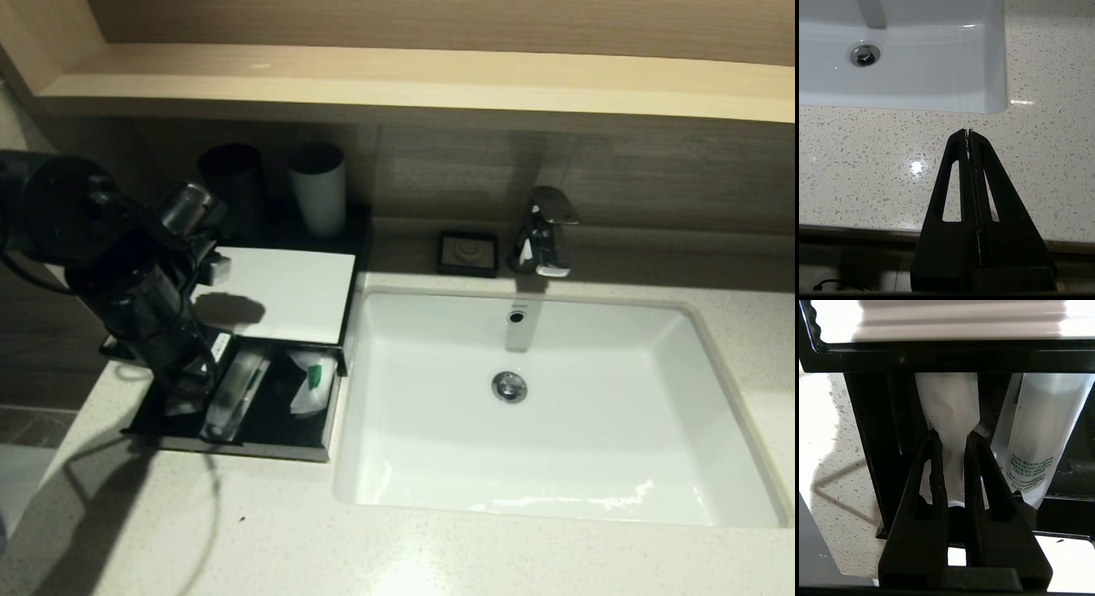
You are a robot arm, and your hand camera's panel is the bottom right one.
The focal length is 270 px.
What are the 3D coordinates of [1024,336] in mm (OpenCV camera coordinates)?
(24, -34, 83)

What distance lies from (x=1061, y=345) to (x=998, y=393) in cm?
7.1

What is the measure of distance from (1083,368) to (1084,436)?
0.09m

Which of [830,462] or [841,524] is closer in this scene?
[830,462]

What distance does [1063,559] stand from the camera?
0.24 meters

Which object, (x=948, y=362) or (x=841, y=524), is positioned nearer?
(x=948, y=362)

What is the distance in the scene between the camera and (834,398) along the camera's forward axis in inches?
7.12

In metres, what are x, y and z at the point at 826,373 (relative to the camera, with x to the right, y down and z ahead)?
(-0.080, -0.049, 0.172)

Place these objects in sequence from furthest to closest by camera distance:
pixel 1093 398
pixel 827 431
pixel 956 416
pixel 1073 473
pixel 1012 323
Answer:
pixel 827 431, pixel 1073 473, pixel 1093 398, pixel 956 416, pixel 1012 323

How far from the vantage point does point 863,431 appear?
125 mm

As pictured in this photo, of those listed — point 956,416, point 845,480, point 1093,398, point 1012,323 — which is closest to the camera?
point 1012,323

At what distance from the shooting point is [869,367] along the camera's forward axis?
9.3 centimetres

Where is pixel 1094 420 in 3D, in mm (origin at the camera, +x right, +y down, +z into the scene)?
(82, -16, 155)

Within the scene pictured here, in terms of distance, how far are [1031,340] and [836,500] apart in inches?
8.57

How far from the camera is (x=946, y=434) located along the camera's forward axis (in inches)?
5.18

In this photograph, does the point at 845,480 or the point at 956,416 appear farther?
the point at 845,480

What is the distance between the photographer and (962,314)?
3.29 inches

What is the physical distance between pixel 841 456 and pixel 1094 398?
0.580 feet

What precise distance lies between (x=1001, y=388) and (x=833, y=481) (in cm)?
16.1

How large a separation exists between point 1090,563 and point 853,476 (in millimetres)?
220

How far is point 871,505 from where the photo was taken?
23.7cm

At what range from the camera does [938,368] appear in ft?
0.30

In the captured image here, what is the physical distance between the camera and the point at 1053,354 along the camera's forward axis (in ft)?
0.28
